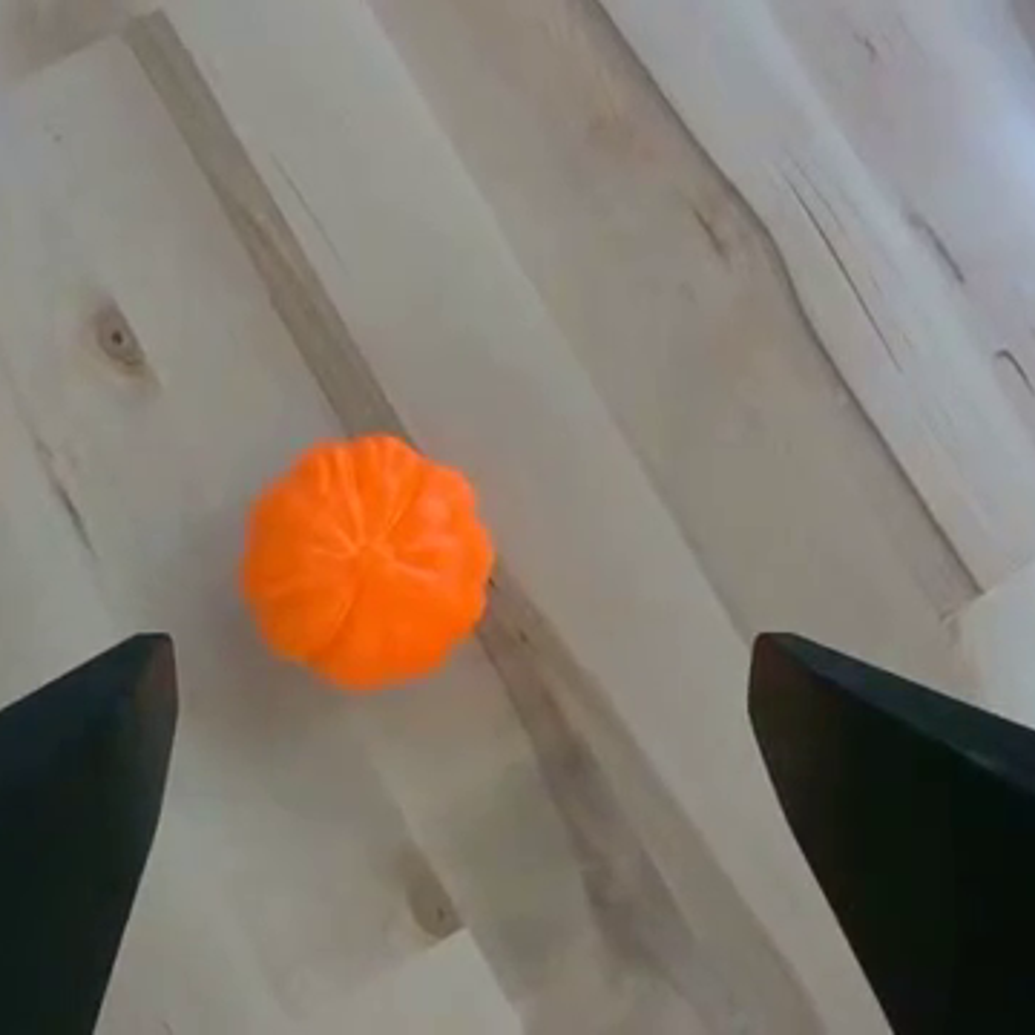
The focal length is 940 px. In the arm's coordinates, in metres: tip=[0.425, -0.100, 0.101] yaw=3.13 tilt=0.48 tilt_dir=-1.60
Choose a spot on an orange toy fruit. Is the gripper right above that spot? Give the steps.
Orange toy fruit: at (369, 556)
Going straight down, the gripper lands at: (452, 653)
Gap right in the image ~ -0.016 m
Gap up in the image ~ 0.019 m
Image right, in the arm's axes = (cos(yaw), sin(yaw)) = (cos(3.13), sin(3.13)) = (-1.000, 0.012)
Image up, in the arm's axes = (-sin(yaw), cos(yaw)) = (-0.012, -1.000)
Move = gap right * image right + gap up * image up = -0.016 * (-1.000, 0.012) + 0.019 * (-0.012, -1.000) = (0.016, -0.019) m
New position = tip + move = (0.425, -0.100) + (0.016, -0.019) = (0.441, -0.119) m
Distance to move = sqrt(0.016**2 + (-0.019)**2) = 0.025 m
Lined up (within 0.02 m)? 0.025 >= 0.02, so no
